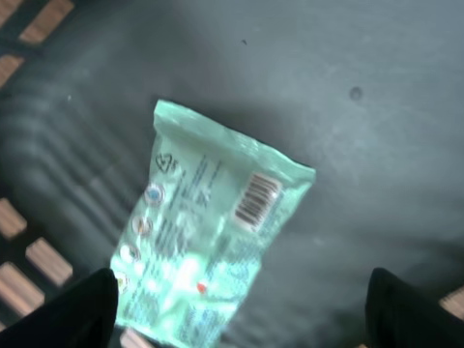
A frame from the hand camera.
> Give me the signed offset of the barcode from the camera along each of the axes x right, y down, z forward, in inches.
(0.6, 0.3, 6.3)
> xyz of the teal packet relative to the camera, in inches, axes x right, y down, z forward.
(-0.4, 0.6, 6.3)
